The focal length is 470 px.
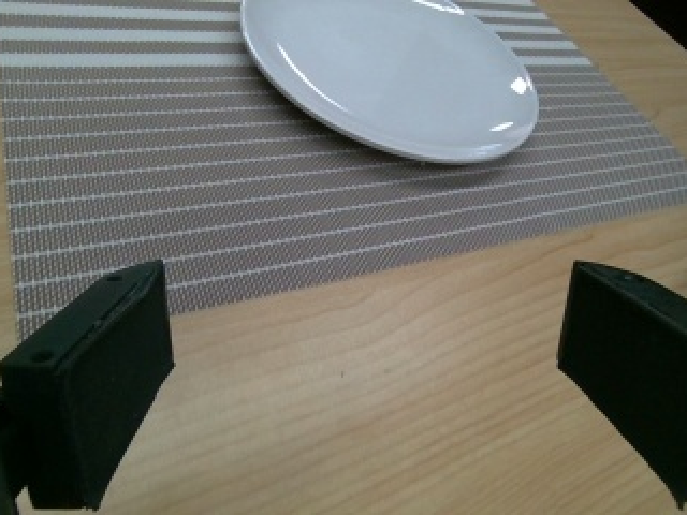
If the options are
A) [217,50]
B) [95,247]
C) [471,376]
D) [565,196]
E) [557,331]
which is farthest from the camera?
[565,196]

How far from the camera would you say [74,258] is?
17.8 cm

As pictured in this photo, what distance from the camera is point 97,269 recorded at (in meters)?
0.179

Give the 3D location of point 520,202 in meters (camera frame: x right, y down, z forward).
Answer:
(0.105, -0.033, 0.281)

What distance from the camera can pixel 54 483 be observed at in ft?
0.209

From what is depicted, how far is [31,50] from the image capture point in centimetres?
23.1

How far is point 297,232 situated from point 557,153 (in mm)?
207

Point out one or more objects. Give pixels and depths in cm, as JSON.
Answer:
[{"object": "mat", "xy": [192, 183], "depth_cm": 21.5}]

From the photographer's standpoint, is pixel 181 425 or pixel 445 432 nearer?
pixel 181 425

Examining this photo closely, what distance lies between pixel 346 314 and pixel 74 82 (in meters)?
0.179

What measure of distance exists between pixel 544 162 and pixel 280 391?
0.238 metres

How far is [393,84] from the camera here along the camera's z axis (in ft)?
1.008

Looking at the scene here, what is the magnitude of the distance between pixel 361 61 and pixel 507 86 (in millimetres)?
105

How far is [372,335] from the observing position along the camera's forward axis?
20.1cm

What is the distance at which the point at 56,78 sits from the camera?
225 millimetres

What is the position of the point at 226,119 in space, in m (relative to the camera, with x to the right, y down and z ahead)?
(-0.062, -0.074, 0.246)

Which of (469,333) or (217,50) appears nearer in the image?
(469,333)

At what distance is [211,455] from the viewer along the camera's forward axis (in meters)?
0.156
